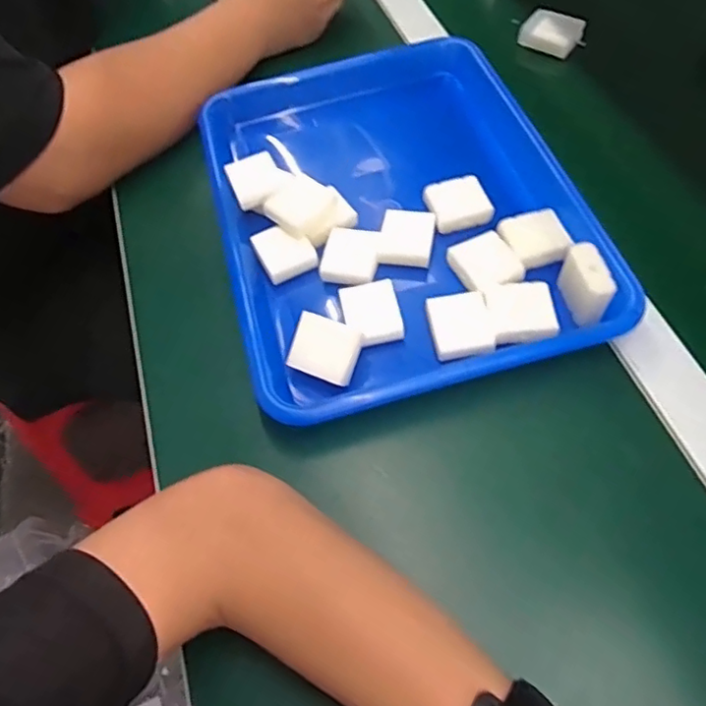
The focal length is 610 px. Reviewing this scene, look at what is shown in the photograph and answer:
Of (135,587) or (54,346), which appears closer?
(135,587)

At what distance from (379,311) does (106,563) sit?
0.217m

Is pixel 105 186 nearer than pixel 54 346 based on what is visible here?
Yes

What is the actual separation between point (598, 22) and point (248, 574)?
4.798 feet

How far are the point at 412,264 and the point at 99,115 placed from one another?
10.52 inches

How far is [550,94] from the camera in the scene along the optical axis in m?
1.394

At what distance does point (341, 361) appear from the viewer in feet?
1.233

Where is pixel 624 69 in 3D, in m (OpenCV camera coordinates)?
(0.596, -0.622, 1.328)

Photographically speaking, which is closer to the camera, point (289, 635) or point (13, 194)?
point (289, 635)

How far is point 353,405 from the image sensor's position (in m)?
0.361

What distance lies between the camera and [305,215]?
0.433m

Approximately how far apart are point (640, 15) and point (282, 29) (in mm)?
1084

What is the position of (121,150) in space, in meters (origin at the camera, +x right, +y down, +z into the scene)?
(-0.188, -0.164, 0.492)

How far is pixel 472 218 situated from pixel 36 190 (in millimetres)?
329

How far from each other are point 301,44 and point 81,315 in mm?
382

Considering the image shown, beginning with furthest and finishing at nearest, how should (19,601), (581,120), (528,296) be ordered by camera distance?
1. (581,120)
2. (528,296)
3. (19,601)

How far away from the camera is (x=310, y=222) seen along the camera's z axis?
0.434m

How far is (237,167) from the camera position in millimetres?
460

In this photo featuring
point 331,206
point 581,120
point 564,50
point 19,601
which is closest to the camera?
point 19,601

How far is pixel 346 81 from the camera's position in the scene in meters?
0.546

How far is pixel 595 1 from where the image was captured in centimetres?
134.7

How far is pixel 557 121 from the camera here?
141.5cm

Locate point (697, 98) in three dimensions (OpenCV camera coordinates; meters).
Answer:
(0.708, -0.522, 1.245)
